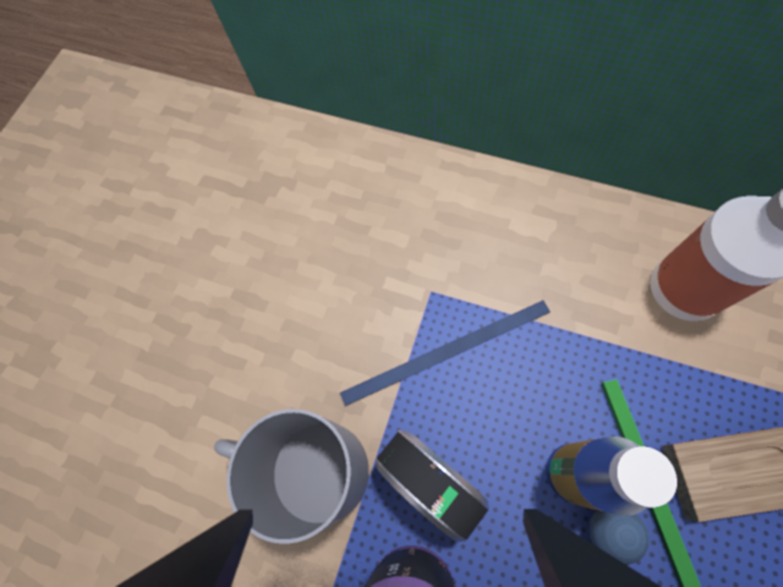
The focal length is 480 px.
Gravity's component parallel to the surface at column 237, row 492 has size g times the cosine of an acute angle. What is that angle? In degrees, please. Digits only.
0
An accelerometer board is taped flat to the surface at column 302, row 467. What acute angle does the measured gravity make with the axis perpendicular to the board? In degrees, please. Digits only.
0
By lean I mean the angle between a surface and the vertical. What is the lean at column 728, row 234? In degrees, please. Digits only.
33
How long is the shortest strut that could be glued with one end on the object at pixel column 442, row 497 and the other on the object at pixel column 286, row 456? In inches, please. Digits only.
0.4
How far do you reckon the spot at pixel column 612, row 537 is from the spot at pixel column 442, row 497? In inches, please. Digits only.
5.1
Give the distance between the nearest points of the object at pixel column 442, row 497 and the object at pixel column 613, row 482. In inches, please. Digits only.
2.1
